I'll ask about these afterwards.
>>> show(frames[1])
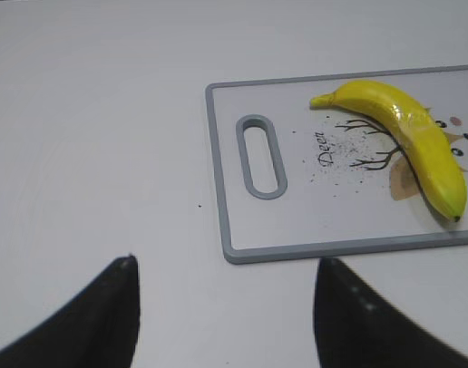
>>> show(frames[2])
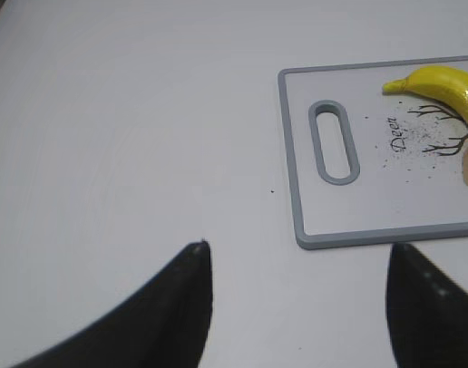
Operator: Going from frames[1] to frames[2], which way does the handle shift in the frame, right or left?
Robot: right
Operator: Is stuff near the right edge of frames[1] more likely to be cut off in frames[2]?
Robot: yes
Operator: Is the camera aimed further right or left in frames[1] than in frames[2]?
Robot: right
